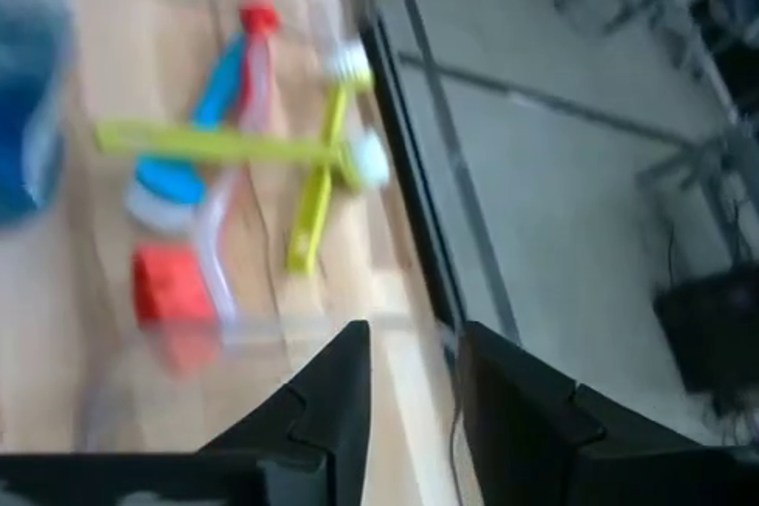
Relative to the gripper, how far over to the left or right is the bottle seen at (2, 25) in metres?
Answer: left: 0.126 m
Along the approach axis only, how far from the fingertips to the bottle seen at (2, 25) in metres?
Answer: 0.074 m
How much do I need to move up or down, in my own frame, to center the gripper on the bottle seen at (2, 25) in metres?
Answer: up: 0.070 m
